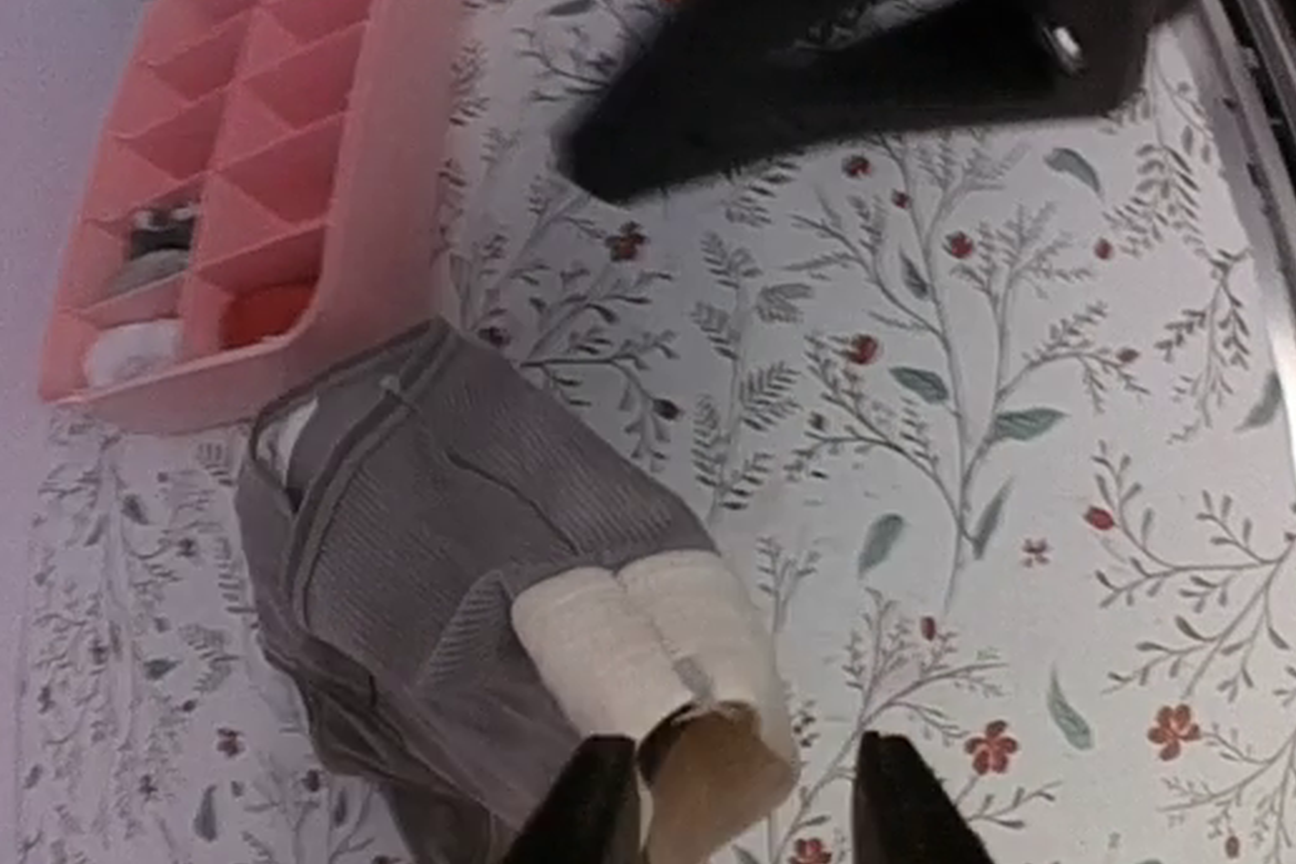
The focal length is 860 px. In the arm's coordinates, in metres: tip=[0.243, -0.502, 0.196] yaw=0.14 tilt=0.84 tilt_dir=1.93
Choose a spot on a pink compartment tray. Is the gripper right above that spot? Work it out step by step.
Pink compartment tray: at (249, 149)
Where the gripper would land: (887, 690)
Offset right in the image ≈ -0.319 m
Offset up in the image ≈ 0.257 m
Image right, in the arm's axes = (cos(yaw), sin(yaw)) = (cos(0.14), sin(0.14)) = (0.990, 0.140)
Image up, in the arm's axes = (-sin(yaw), cos(yaw)) = (-0.140, 0.990)
Move = offset right × image right + offset up × image up = -0.319 × (0.990, 0.140) + 0.257 × (-0.140, 0.990) = (-0.352, 0.210) m
Goal = tip + move = (0.243, -0.502) + (-0.352, 0.210) = (-0.109, -0.292) m
Length of the move = √((-0.352)² + 0.210²) = 0.410 m
Lined up (within 0.02 m)? 0.410 ≥ 0.02, so no
